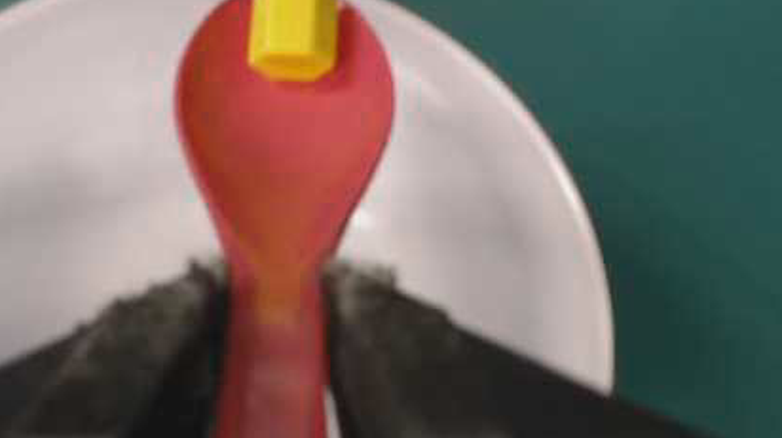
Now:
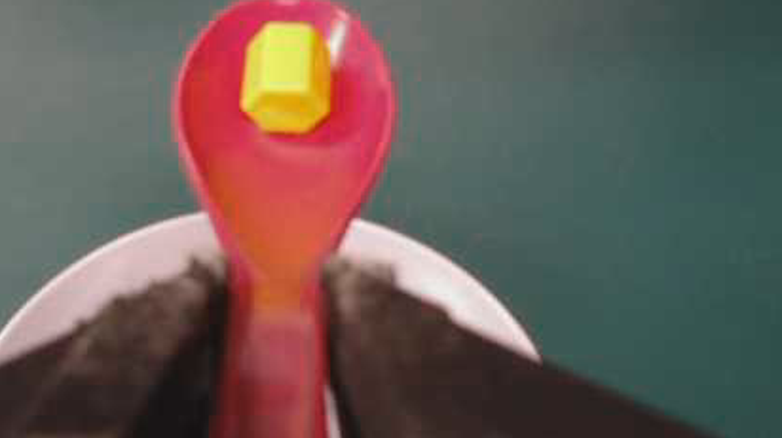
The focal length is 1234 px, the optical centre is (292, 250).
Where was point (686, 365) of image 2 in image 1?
[758, 152]
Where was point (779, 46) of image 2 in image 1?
out of view
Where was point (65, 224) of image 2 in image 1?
out of view
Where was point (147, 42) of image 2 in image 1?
out of view
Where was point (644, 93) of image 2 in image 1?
out of view
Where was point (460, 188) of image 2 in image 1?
out of view
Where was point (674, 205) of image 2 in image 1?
out of view
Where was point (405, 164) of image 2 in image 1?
out of view
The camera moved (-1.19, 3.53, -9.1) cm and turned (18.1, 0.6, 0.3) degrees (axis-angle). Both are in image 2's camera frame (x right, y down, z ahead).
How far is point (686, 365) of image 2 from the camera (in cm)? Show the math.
Same point in image 1: (758, 152)
Lens distortion: small
Corrected for the turn = (758, 152) rotated by (-18.1, -0.6, -0.3) degrees = (755, 545)
Disparity in y = 545 - 365 = 180 px
Pixels from centre = 545 - 250 = 295 px
Depth = (focal length × move down - pixels from centre × move ahead) / disparity = (1234 × 3.53 - 295 × (-9.1)) / 180 = (4356.02 - (-2684.5)) / 180 = 7040.52 / 180 = 39.1 cm
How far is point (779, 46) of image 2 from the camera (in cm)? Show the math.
Same point in image 1: out of view, so can't triangulate
Depth ≈ 48.7 cm
